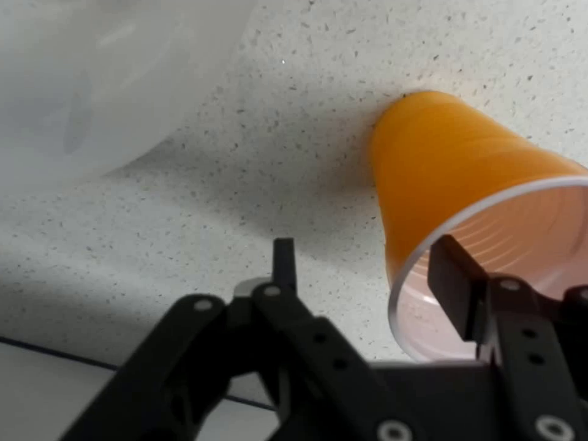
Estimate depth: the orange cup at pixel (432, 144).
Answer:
approx. 189 millimetres
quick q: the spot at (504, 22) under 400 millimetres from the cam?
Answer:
yes
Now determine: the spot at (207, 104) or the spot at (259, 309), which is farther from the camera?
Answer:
the spot at (207, 104)
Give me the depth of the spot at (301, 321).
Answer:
approx. 106 millimetres
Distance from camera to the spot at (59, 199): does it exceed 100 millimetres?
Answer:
yes
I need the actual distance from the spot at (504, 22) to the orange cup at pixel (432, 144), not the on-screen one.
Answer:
approx. 81 millimetres
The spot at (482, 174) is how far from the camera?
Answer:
approx. 154 millimetres
